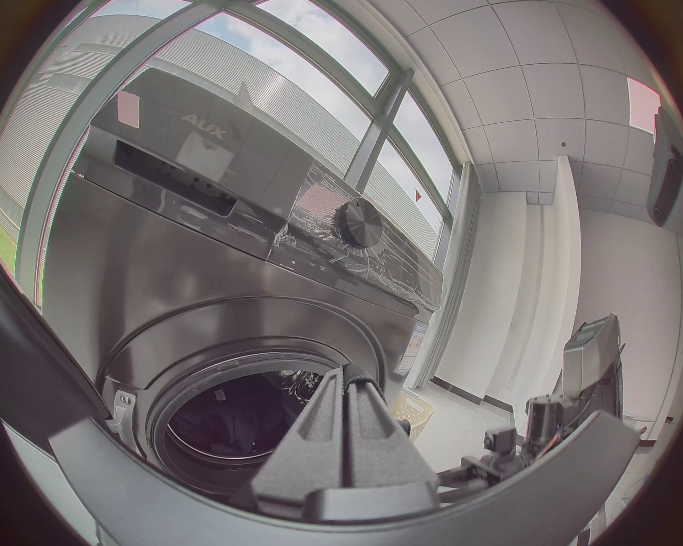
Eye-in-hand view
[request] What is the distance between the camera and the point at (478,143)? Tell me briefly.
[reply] It's roughly 1.59 meters from the lens.
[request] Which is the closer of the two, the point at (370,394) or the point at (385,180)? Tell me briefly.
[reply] Should be the point at (370,394).
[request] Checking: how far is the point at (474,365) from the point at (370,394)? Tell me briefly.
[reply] About 2.56 meters, straight-line.
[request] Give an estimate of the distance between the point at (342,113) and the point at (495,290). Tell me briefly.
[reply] 2.46 meters or so.
